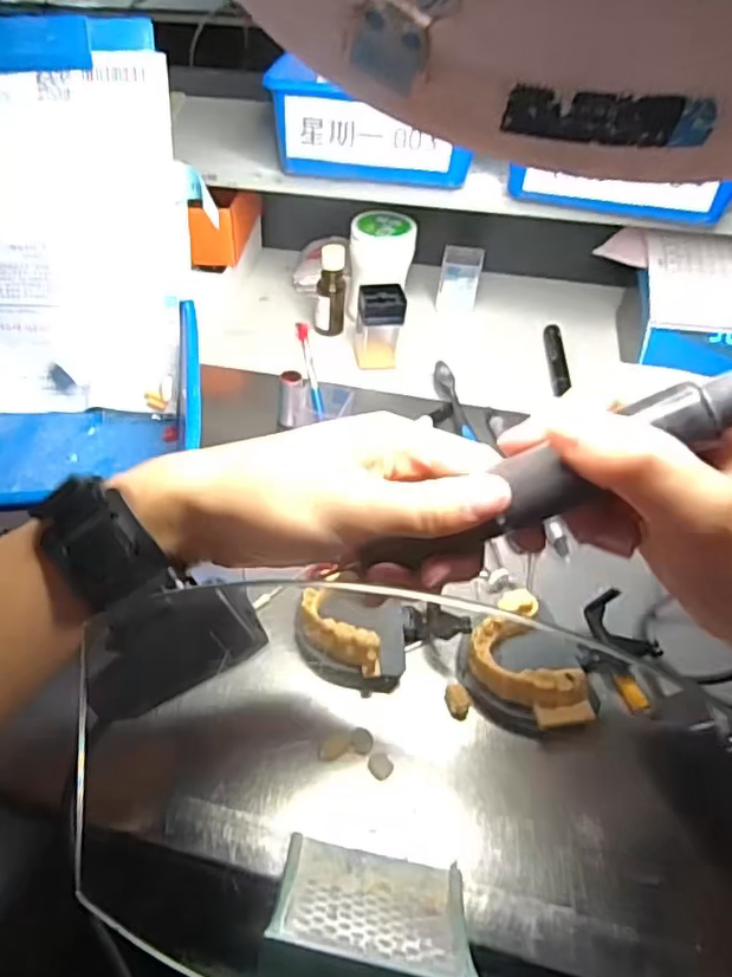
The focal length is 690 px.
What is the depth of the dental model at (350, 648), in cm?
37.9
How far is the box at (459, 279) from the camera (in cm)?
63.9
